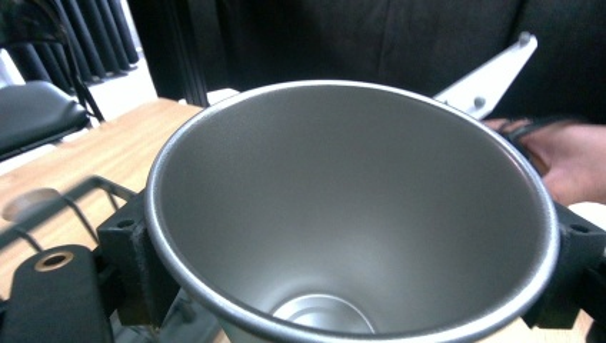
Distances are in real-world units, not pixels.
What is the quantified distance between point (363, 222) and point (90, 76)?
2325 millimetres

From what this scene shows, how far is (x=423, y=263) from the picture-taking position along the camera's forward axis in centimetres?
10.3

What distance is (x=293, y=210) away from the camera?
13.0 centimetres

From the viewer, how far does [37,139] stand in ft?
2.613

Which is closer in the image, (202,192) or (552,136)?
(202,192)

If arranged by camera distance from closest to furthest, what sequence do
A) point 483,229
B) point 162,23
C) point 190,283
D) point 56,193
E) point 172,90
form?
point 190,283, point 483,229, point 56,193, point 162,23, point 172,90

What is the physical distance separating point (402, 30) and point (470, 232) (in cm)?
108.0

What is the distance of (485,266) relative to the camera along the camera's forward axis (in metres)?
0.079

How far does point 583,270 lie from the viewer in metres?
0.067

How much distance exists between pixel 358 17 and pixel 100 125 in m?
0.907

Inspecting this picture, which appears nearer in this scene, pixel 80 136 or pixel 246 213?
pixel 246 213

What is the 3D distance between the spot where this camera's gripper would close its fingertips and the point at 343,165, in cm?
1.6

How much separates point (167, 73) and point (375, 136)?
1.381 metres

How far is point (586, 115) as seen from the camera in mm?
917

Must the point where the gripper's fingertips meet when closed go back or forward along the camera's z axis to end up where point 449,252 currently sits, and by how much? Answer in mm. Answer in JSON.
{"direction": "back", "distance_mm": 21}

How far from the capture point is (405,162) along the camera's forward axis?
11.0 centimetres

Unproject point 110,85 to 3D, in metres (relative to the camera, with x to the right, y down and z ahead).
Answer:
(-1.251, -0.565, 2.003)

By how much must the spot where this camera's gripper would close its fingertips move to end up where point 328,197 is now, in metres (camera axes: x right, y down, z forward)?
(0.001, 0.004, 0.017)

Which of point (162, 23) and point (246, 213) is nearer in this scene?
point (246, 213)

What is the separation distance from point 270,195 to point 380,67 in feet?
3.599

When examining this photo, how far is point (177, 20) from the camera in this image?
47.47 inches

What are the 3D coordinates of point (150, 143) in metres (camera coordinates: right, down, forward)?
(-0.201, -0.037, 0.407)

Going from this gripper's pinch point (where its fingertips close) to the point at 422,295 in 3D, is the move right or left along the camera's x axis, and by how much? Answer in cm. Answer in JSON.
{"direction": "right", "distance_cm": 2.8}

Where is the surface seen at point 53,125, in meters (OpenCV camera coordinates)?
(-0.664, -0.125, 0.818)

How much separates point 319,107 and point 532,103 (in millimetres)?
1125

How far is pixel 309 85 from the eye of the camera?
0.109m

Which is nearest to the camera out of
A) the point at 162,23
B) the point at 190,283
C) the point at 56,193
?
the point at 190,283
